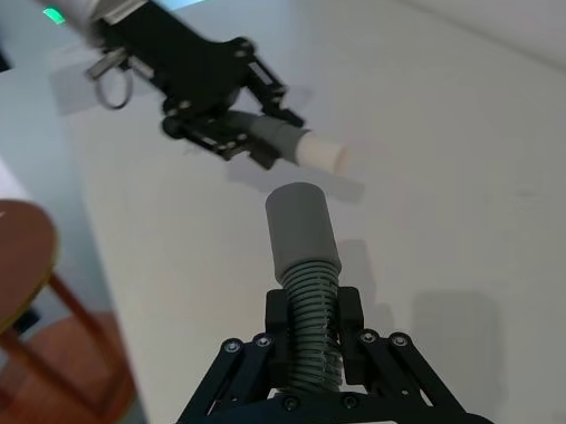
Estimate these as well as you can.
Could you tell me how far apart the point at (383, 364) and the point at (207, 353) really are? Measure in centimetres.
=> The distance is about 20 cm.
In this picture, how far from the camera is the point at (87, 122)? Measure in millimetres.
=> 521 mm.
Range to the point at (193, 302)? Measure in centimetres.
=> Depth: 34 cm.
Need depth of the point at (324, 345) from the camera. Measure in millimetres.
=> About 152 mm.
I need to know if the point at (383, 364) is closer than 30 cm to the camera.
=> Yes.
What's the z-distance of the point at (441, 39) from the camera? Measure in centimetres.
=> Roughly 49 cm.
